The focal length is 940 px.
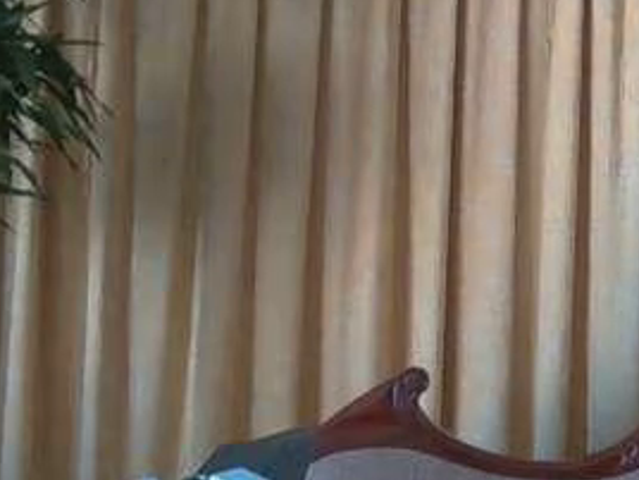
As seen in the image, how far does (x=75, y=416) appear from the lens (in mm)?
2566

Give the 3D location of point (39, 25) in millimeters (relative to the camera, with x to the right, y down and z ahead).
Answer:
(-712, -558, 2586)

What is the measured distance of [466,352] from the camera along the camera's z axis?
244.5 cm

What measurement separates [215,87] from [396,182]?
0.540m

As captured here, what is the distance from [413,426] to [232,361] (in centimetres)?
75.2

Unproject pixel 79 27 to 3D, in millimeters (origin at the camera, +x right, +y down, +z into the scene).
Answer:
(-613, -556, 2591)

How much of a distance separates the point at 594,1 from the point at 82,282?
5.054ft

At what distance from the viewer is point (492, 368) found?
2.423 m

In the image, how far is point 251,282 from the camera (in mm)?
2547

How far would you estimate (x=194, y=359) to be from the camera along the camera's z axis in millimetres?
2565

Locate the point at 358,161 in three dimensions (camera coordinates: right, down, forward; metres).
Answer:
(0.109, -0.208, 2.508)

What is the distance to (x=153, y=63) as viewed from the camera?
8.460ft

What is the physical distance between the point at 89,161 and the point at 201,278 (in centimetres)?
42.2

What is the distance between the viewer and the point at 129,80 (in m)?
2.585

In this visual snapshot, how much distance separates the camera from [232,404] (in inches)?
100.55

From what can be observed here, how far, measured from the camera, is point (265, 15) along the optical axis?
254.8 centimetres

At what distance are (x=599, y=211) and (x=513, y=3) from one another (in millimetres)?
601

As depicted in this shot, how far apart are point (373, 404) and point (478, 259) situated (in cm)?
65.7
